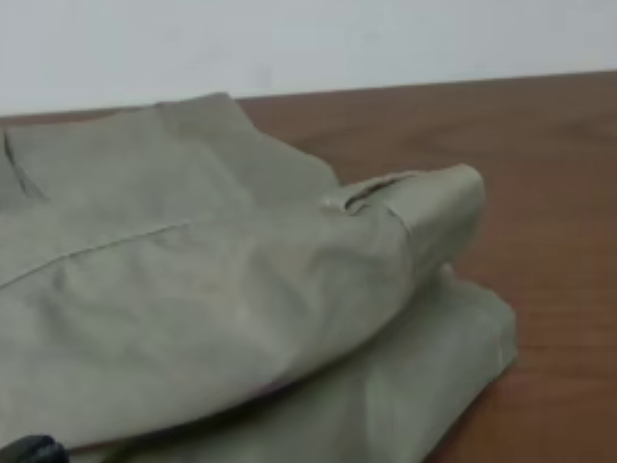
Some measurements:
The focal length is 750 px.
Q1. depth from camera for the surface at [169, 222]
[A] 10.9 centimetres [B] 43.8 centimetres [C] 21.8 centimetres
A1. C

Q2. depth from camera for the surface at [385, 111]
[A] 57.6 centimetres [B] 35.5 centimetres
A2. A

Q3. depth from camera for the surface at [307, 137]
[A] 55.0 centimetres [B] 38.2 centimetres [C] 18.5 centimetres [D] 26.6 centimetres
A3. A

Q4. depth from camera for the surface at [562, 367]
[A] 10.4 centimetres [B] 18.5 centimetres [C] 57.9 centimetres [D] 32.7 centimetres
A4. D

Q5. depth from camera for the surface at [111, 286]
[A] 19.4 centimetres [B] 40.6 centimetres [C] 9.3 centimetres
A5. A

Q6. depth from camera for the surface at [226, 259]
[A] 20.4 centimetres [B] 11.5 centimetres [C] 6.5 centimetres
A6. A

